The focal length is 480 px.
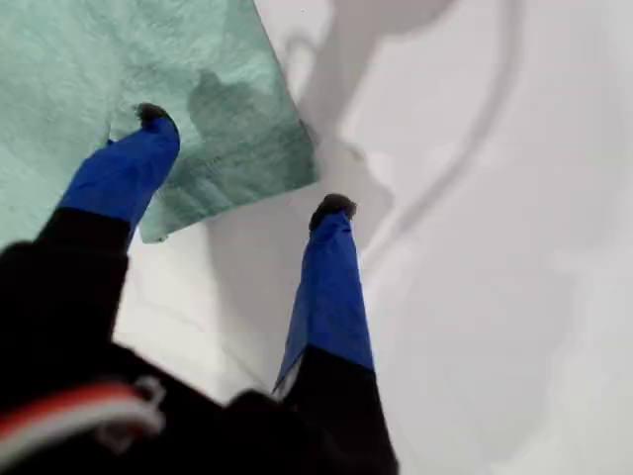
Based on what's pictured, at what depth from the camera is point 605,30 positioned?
175 millimetres

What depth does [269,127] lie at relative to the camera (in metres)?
0.212

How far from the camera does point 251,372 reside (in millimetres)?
264

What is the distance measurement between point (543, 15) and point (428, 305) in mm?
126

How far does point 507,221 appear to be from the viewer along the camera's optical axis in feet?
0.672

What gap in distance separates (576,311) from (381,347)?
0.087m

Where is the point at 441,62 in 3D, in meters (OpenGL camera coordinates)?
(0.050, 0.069, -0.191)

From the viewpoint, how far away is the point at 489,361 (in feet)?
0.746

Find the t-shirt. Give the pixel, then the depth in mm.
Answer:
(99, 70), 222 mm

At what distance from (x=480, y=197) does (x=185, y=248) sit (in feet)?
0.474

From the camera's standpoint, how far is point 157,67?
214 millimetres

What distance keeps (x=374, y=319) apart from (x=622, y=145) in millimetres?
125

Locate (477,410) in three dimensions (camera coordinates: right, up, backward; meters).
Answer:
(0.080, -0.083, -0.237)

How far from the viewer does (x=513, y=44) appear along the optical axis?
0.183 m

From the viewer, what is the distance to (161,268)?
10.11 inches
